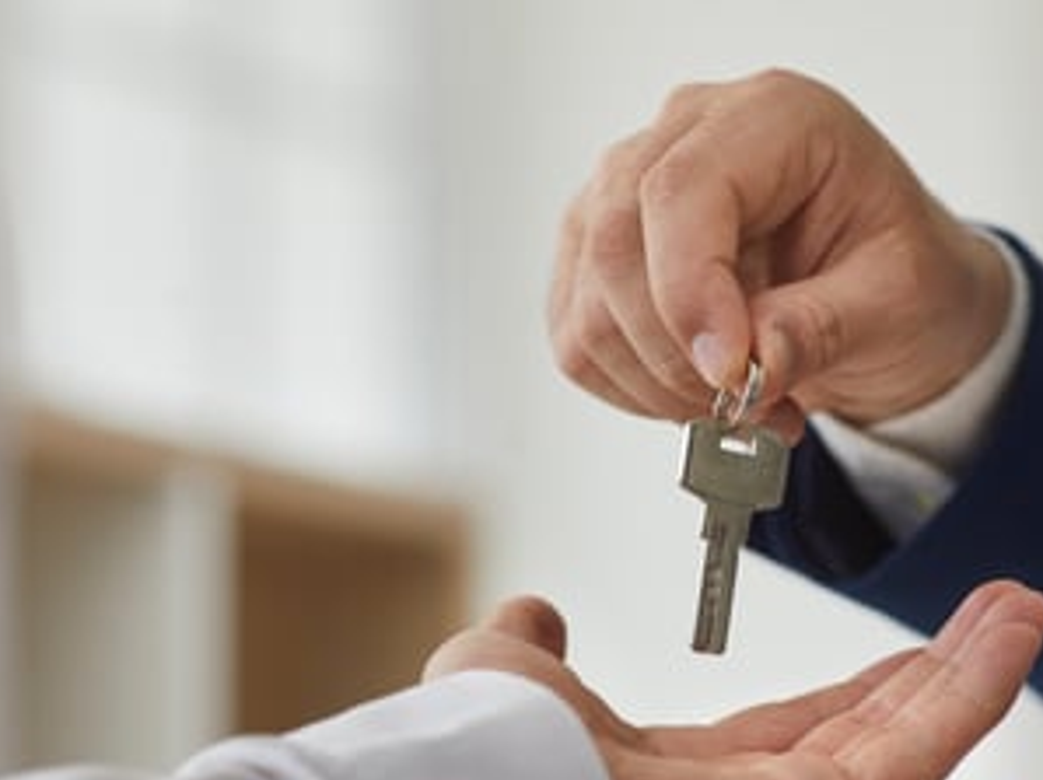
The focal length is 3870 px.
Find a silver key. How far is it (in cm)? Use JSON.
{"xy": [729, 508], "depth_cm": 94.3}
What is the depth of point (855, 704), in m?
0.913
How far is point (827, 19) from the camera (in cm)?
138.2
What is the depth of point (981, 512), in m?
1.116
